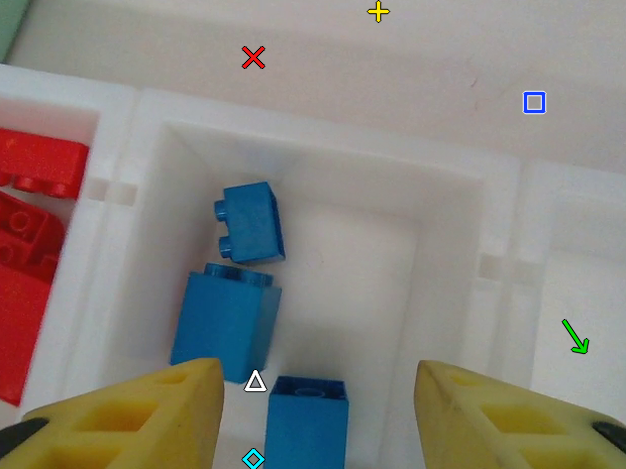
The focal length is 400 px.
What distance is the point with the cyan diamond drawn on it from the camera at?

18 cm.

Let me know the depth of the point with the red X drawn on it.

21 cm.

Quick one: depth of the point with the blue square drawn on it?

20 cm.

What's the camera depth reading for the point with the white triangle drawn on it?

19 cm.

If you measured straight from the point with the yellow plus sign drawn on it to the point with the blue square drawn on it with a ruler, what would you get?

9 cm.

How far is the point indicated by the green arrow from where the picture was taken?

18 cm.

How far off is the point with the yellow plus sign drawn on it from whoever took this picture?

21 cm.

